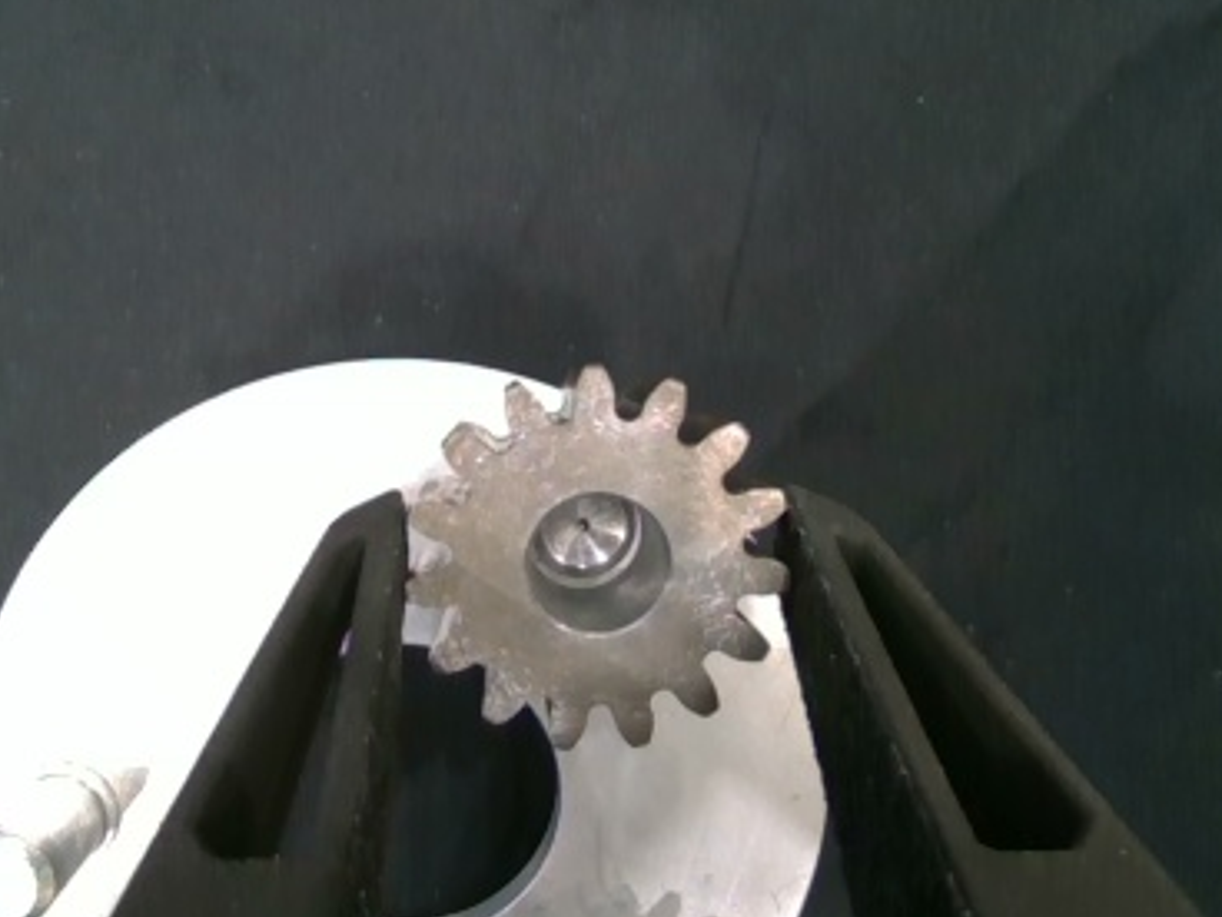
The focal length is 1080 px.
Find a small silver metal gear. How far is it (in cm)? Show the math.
Position in the image: (596, 569)
Edges: (588, 367), (602, 705)
Span in pixels = sqrt((602 - 588)**2 + (705 - 367)**2) = 338 px
Physical span ~ 3.5 cm
Depth = focal length * physical span / span in pixels = 1080 * 3.5 / 338 = 11.2 cm
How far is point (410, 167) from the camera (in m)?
0.16
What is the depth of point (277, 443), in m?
0.16
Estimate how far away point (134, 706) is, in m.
0.17
